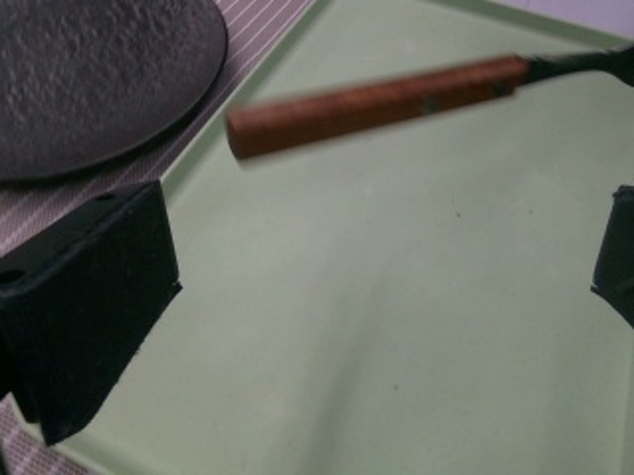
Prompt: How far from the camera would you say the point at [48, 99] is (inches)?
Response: About 11.1 inches from the camera.

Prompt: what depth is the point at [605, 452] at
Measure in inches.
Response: It's about 6.7 inches away.

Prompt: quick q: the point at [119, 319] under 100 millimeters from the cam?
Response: Yes.

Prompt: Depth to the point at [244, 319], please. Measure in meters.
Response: That's 0.210 meters.

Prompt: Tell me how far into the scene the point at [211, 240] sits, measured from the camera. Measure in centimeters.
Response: Somewhere near 23.3 centimeters.

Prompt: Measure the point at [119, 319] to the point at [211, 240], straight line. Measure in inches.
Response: I get 6.3 inches.

